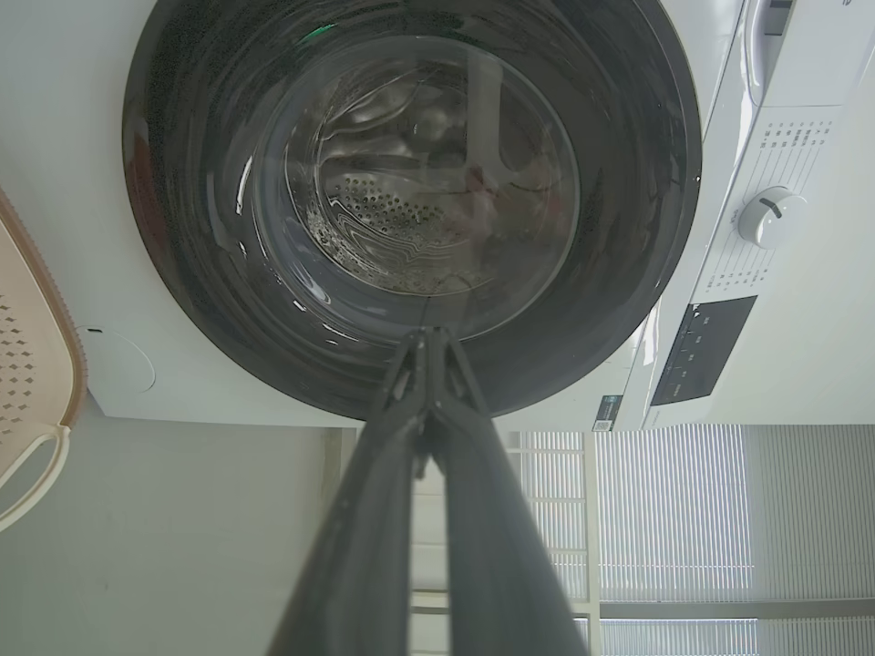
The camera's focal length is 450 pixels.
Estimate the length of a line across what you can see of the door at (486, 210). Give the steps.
Physical size: about 49.5 cm
Edge pixels: (132, 210), (694, 210)
Size in the image = 694 - 132 = 562 px
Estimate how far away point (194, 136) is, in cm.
37.1
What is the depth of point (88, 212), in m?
0.441
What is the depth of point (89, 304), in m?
0.510
